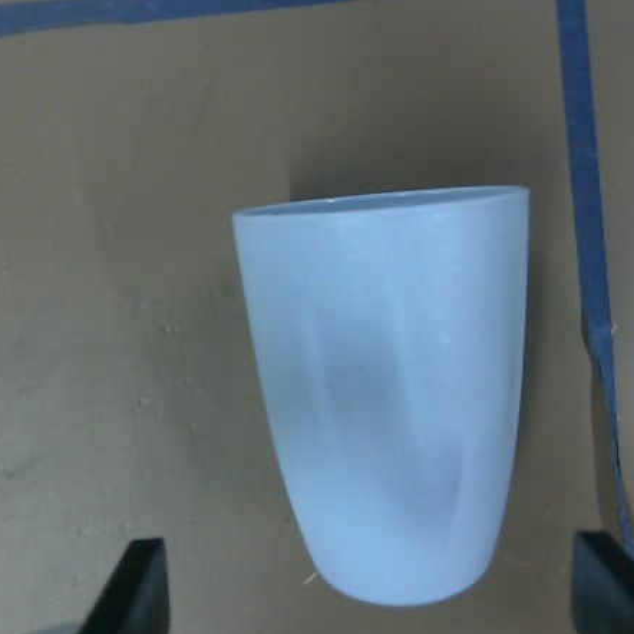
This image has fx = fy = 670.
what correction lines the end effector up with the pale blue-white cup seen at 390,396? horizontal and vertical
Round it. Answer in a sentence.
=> To line the gripper up with the pale blue-white cup seen at 390,396, it should move 1 cm to the right and 4 cm up.
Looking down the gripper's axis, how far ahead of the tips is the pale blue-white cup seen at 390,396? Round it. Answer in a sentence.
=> The approach-axis offset between the TCP and the pale blue-white cup seen at 390,396 is 1 cm.
